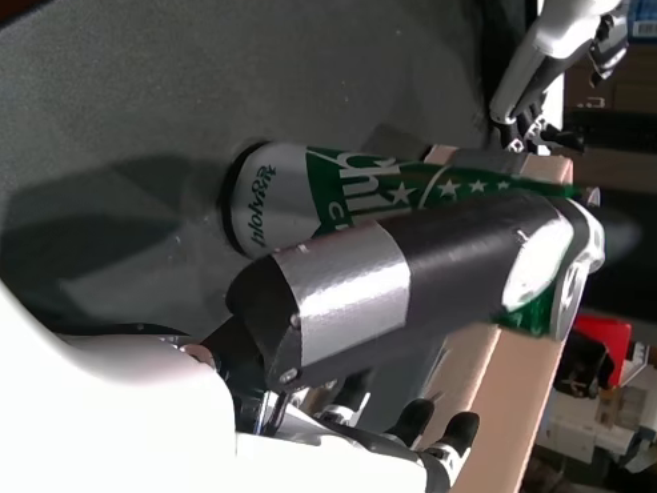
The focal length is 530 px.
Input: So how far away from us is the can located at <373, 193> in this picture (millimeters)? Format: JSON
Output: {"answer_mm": 179}
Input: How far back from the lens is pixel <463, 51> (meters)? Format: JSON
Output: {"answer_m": 0.38}
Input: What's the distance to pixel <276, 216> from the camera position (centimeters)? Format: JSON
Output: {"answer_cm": 20}
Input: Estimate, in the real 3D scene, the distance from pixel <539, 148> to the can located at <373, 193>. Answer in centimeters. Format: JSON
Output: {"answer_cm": 36}
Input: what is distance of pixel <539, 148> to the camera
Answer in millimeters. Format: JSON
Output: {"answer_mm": 485}
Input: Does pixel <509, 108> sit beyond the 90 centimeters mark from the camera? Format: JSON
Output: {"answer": false}
